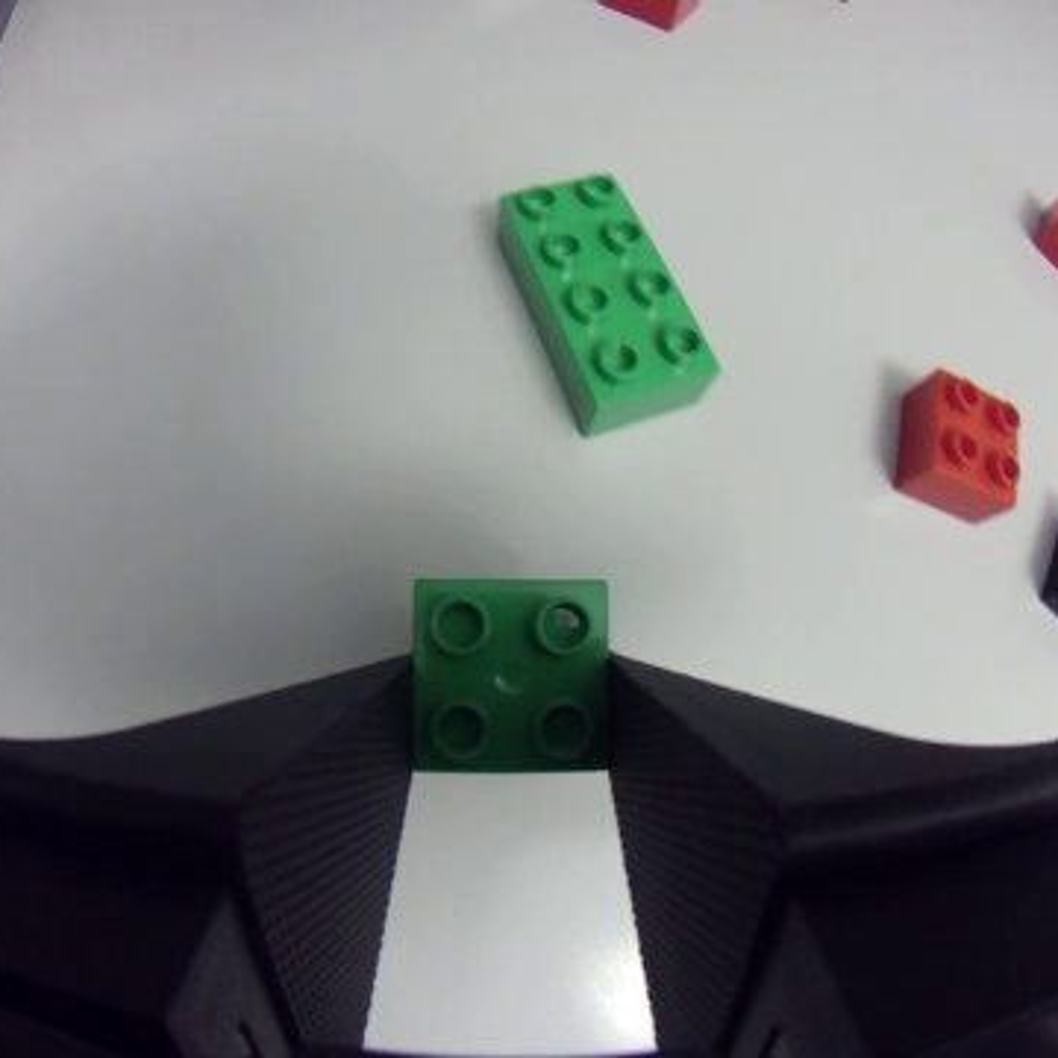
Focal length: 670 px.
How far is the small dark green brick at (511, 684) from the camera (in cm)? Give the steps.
Physical span ≈ 3.2 cm
Edges: (511, 580), (511, 771)
Span in pixels = 771 - 580 = 191 px
Distance = focal length × physical span / span in pixels = 670 × 3.2 / 191 = 11.2 cm
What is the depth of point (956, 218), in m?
0.195
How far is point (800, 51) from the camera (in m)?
0.217
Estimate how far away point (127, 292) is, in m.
0.163
